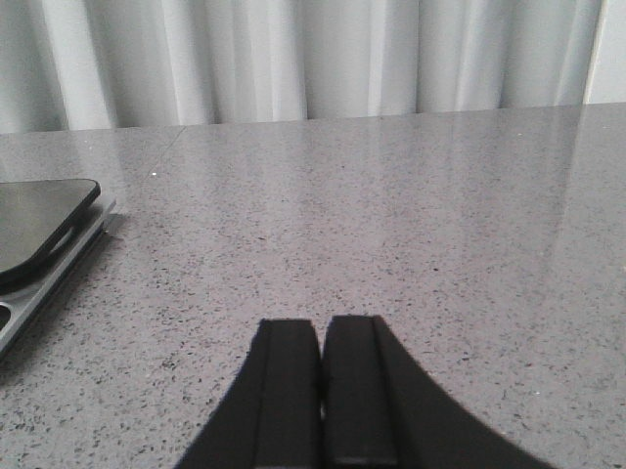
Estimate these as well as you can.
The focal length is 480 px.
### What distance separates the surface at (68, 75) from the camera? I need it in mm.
655 mm.

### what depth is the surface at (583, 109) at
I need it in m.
0.656 m.

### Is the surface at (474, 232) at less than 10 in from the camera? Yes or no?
No.

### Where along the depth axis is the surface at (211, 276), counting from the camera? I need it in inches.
12.3 in.

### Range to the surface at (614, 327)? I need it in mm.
The depth is 251 mm.

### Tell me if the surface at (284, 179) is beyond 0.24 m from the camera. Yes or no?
Yes.

